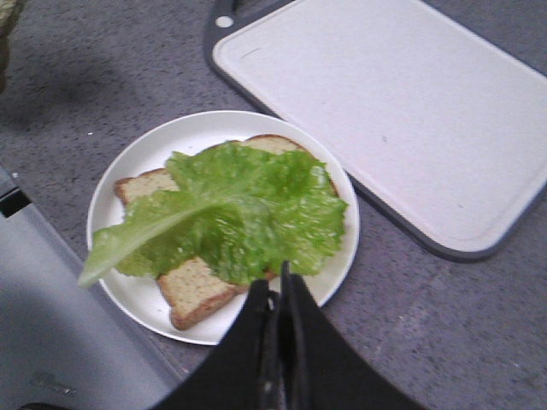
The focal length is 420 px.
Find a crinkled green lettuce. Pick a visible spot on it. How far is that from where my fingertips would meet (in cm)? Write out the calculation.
Where the fingertips would meet: pixel (281, 310), depth ≈ 11.7 cm
Crinkled green lettuce: pixel (249, 209), depth ≈ 25.5 cm
Forward = object depth - fingertip depth = 25.5 - 11.7 = 13.8 cm
Right of the fingertips ≈ -1.6 cm
Down from the fingertips ≈ -2.3 cm
Total distance = sqrt(forward^2 + right^2 + down^2) = sqrt(13.8^2 + (-1.6)^2 + (-2.3)^2) = 14.1 cm
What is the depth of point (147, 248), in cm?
25.3
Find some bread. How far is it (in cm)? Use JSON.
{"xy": [194, 294], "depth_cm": 25.5}
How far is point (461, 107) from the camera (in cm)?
38.9
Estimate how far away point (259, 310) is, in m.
0.093
